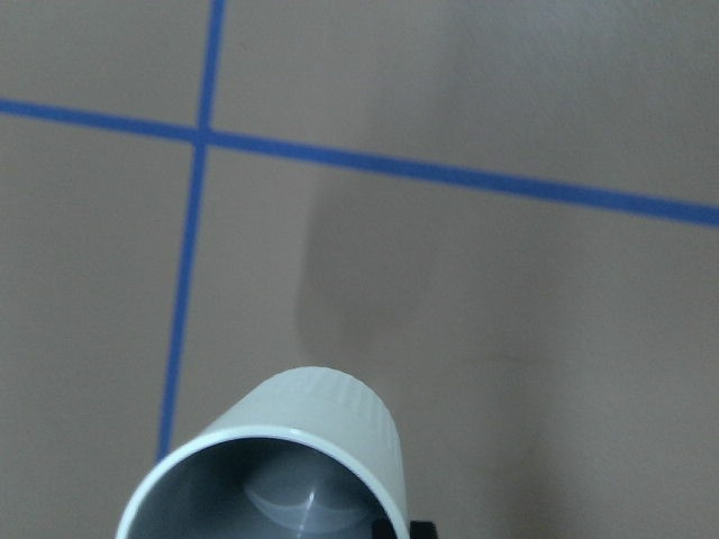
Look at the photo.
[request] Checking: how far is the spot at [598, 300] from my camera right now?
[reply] I'd estimate 280 millimetres.
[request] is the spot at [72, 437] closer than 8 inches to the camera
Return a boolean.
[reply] false
